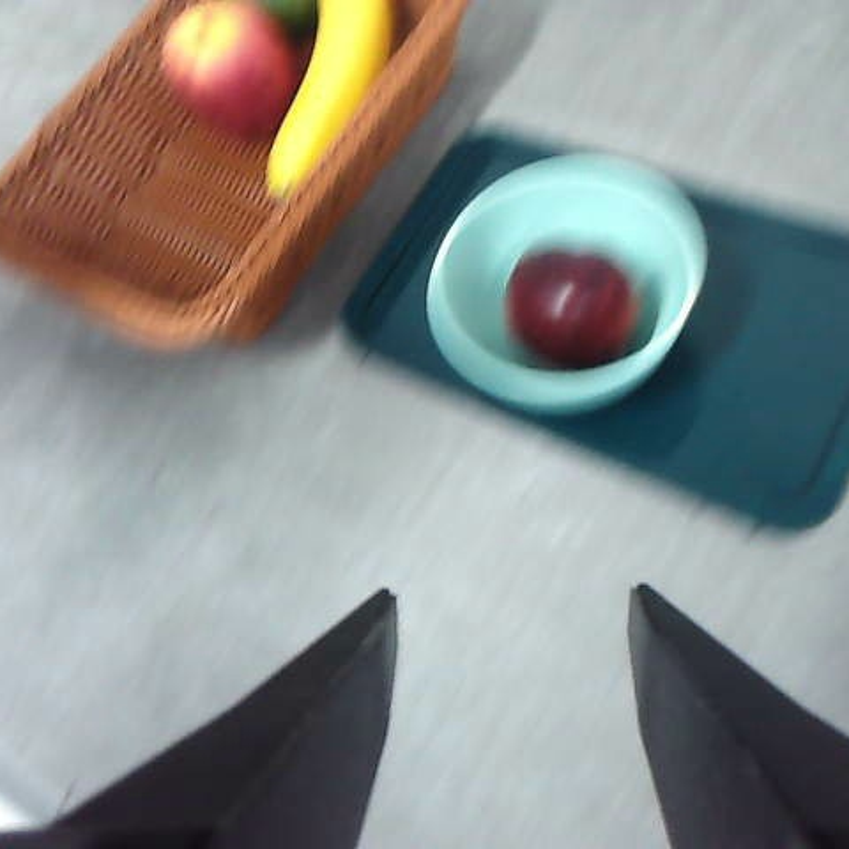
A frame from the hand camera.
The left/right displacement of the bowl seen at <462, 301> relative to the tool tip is 0.023 m to the left.
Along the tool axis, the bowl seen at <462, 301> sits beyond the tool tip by 0.273 m.
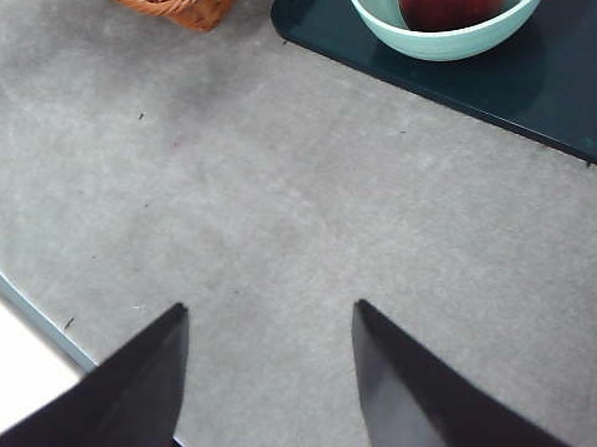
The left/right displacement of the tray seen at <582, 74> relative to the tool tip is 0.182 m to the right.
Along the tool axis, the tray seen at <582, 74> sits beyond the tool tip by 0.226 m.
